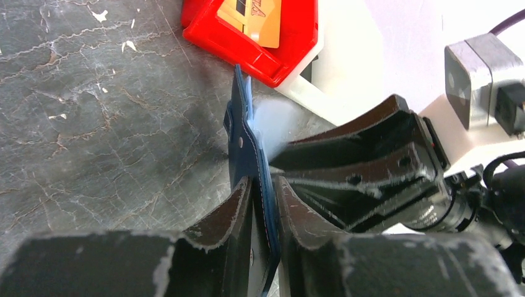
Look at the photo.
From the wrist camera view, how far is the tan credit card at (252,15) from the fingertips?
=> 8.2 in
